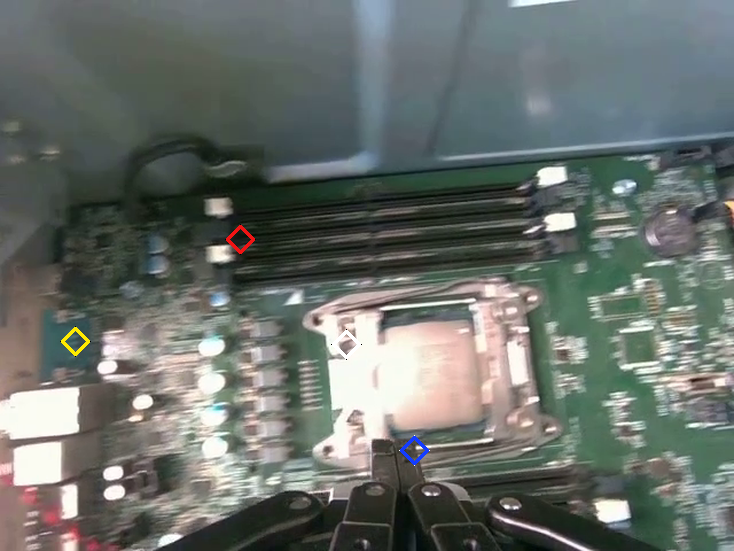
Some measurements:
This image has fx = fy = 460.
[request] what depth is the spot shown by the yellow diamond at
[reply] ~19.5 centimetres
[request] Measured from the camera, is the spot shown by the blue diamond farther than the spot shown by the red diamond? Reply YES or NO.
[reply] NO
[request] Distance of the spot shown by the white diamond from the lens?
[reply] ~19.2 centimetres
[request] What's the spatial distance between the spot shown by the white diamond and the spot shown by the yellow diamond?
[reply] ~11.8 centimetres
